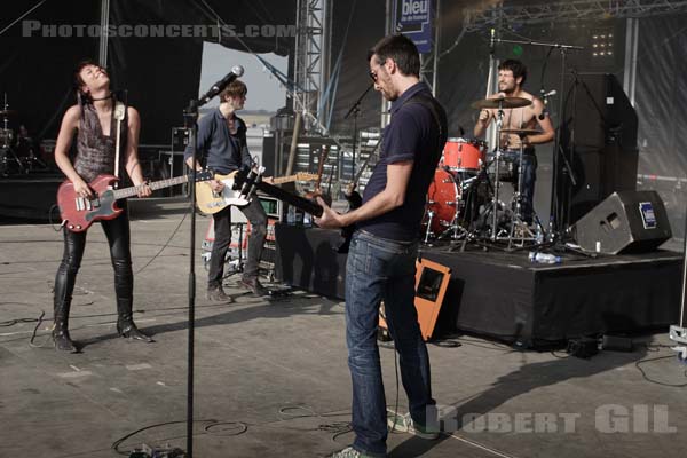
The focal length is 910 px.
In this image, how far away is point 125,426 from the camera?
4.73 metres

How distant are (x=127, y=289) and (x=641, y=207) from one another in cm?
445

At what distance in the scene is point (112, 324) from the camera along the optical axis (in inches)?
282

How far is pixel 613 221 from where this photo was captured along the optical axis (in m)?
7.96

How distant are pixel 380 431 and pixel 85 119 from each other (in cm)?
342

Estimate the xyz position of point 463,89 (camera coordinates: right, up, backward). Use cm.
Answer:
(212, 247, -1619)

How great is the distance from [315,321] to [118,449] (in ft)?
11.2

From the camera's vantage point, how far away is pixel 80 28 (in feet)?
52.0

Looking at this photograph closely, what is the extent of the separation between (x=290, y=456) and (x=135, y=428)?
875 millimetres

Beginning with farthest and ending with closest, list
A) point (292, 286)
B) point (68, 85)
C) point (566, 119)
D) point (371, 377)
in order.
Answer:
point (68, 85) > point (566, 119) > point (292, 286) > point (371, 377)

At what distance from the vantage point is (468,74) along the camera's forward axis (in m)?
16.2

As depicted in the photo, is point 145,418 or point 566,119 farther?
point 566,119

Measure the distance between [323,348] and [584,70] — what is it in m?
9.51

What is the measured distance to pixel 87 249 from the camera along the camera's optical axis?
439 inches

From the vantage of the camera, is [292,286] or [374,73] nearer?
[374,73]

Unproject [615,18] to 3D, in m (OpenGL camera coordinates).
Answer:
(4.33, 3.35, -14.53)

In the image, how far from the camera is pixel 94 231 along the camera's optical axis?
13.0 meters

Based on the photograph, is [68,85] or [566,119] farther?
[68,85]

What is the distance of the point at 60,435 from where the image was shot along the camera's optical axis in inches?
179

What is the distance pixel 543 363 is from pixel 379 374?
2.58m

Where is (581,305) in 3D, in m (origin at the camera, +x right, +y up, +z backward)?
(1.83, -0.59, -7.02)

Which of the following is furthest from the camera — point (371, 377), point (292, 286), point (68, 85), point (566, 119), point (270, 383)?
point (68, 85)

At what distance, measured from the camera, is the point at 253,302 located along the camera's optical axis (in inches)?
327
